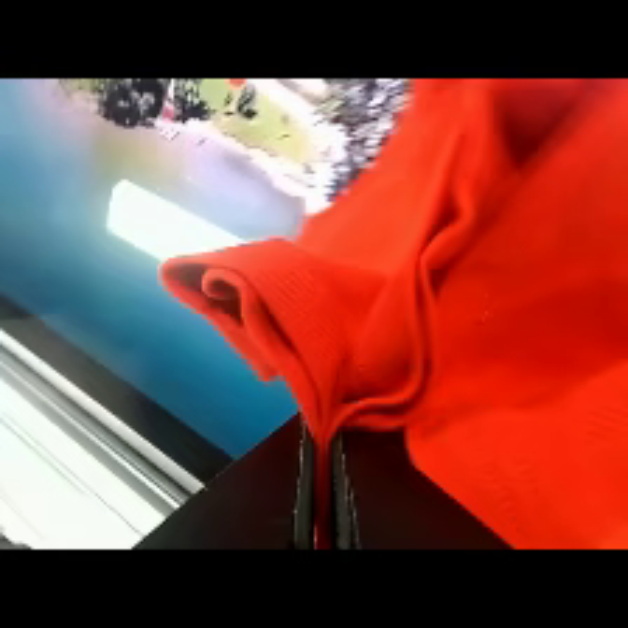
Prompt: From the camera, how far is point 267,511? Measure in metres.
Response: 0.11m

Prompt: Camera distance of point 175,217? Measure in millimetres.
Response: 380mm

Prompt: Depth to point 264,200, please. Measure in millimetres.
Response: 337mm

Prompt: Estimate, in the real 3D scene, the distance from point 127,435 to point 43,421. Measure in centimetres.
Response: 10cm

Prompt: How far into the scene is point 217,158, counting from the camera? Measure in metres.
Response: 0.35m

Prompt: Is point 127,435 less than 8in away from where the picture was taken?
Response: no

